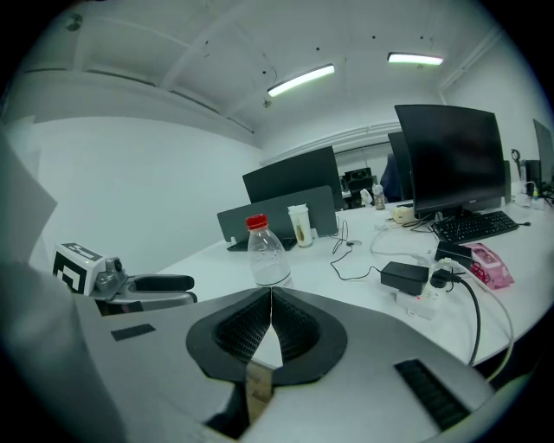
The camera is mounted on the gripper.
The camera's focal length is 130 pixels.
Point to a bottle, then give the depth in meters. (266, 252), 0.18 m
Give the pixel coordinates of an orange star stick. not in the image
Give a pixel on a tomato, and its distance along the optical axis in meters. not visible
